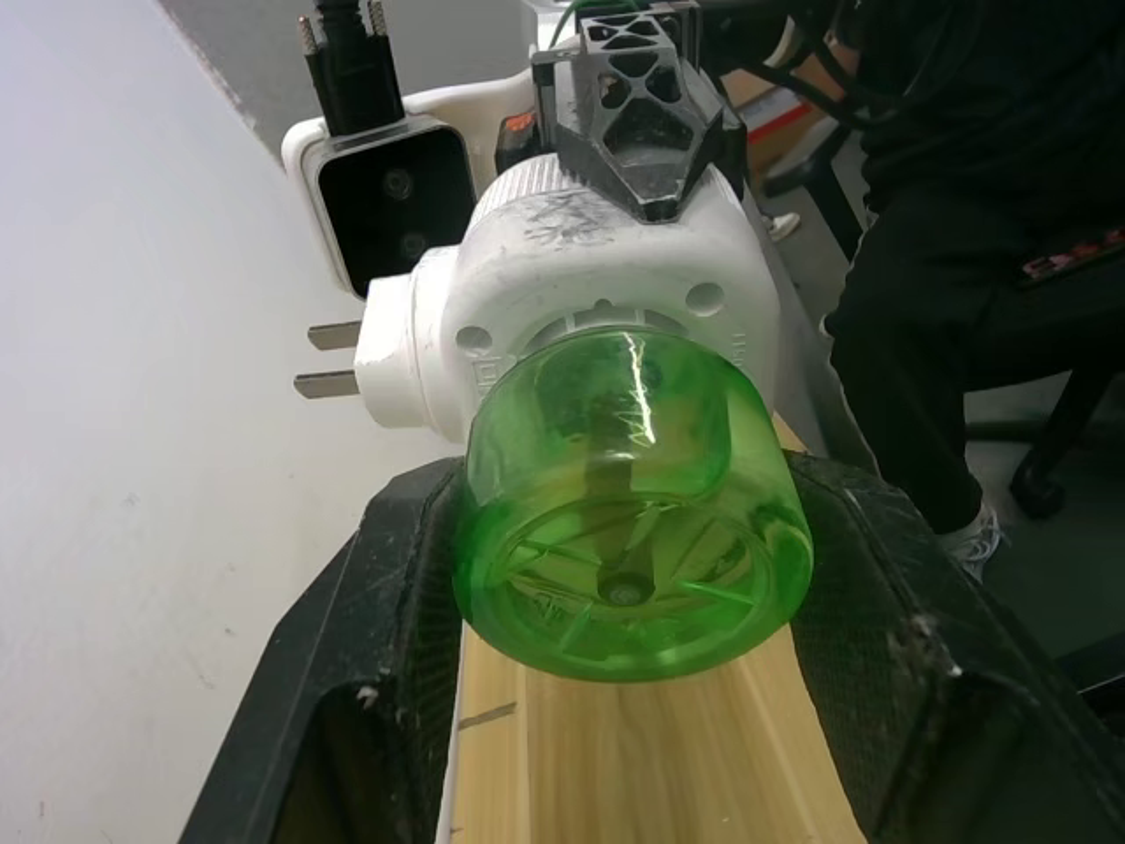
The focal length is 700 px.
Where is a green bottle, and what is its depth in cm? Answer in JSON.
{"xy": [635, 545], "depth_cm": 7.8}
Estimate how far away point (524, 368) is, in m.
0.087
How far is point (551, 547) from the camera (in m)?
0.077
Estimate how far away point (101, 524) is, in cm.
28.9
